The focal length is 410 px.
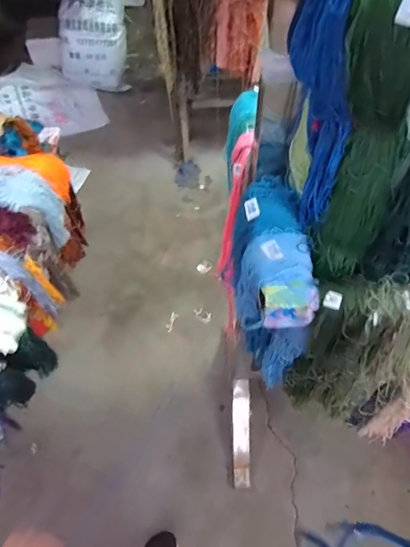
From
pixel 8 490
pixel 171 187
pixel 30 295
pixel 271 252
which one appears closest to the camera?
pixel 271 252

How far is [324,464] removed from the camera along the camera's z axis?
1213mm

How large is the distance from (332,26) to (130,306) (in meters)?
1.32

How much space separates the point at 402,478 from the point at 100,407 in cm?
100.0

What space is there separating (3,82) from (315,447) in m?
2.28

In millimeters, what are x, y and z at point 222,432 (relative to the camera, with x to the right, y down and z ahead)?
(55, 499, 1295)

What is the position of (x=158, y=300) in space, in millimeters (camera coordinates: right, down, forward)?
(-175, 102, 1575)

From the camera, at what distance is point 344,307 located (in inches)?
19.70

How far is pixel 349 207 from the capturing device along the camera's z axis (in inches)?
18.75

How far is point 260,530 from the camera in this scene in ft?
3.86

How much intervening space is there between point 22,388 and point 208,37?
1410 millimetres

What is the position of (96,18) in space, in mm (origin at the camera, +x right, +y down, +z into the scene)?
(-560, -1324, 2129)

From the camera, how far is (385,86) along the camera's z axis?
36.5cm

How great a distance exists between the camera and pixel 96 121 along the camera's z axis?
2.30 metres

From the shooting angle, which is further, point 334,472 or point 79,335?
point 79,335

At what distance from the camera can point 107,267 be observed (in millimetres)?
1759

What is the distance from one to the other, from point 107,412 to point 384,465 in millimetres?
925

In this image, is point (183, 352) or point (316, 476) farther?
point (183, 352)

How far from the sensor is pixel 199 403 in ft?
4.33

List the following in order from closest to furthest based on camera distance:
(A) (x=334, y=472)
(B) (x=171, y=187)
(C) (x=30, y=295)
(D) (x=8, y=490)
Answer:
(C) (x=30, y=295)
(A) (x=334, y=472)
(D) (x=8, y=490)
(B) (x=171, y=187)

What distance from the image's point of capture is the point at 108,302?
1537 millimetres

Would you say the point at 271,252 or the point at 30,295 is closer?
the point at 271,252

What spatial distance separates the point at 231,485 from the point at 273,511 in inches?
5.60
